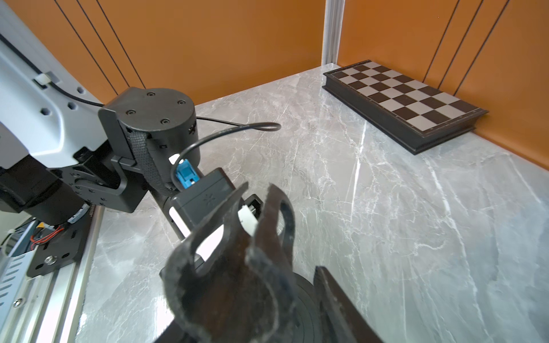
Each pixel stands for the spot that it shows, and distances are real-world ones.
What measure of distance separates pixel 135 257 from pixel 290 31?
2.217ft

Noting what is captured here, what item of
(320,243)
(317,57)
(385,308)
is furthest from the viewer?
(317,57)

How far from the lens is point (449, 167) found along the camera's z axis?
0.333 meters

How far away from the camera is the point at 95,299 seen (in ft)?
0.845

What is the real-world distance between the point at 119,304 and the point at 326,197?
320 mm

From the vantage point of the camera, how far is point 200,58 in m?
0.560

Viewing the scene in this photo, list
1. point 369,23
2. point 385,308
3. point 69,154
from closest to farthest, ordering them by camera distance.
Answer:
1. point 69,154
2. point 385,308
3. point 369,23

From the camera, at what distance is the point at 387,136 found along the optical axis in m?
0.401

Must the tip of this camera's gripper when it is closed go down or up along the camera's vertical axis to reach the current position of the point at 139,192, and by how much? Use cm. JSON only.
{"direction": "up", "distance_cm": 2.5}

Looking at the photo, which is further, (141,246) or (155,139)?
(141,246)

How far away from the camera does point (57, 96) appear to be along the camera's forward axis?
0.157 meters

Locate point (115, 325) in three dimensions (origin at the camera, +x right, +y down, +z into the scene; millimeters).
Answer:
(-187, 181, 236)

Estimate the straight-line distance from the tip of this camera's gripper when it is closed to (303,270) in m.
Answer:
0.179

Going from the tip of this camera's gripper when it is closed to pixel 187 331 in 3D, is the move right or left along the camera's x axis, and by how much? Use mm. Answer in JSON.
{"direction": "left", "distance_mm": 25}

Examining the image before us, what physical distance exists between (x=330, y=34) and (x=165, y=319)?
31.63 inches

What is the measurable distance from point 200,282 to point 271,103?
519mm

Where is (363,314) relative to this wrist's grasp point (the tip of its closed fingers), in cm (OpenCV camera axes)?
(10.5, 10.2, 11.9)

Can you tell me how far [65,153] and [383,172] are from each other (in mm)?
418

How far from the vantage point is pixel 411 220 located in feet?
0.917

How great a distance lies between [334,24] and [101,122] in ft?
2.358

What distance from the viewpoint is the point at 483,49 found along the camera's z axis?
1.160ft

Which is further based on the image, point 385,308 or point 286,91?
point 286,91

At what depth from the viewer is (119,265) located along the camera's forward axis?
28.4cm

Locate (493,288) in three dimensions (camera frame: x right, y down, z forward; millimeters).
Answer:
(255, 128, 218)

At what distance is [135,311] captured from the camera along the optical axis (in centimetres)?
24.3

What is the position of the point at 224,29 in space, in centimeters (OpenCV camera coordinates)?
(-12.5, -36.1, 54.0)

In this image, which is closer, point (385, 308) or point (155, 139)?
point (155, 139)
